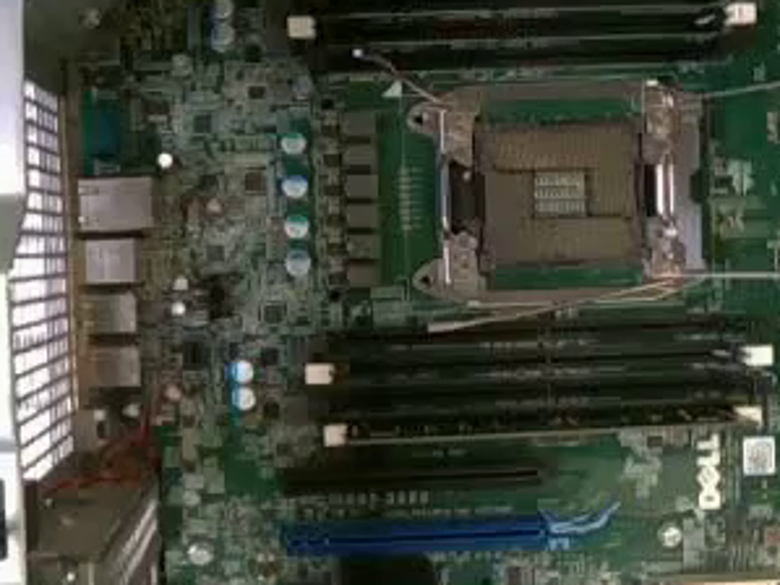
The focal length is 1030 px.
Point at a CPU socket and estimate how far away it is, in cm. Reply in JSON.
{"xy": [564, 178], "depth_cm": 35.4}
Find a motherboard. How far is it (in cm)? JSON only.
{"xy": [530, 259], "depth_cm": 35.3}
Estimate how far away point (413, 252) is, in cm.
35.5
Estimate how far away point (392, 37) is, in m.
0.352
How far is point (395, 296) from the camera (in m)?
0.355
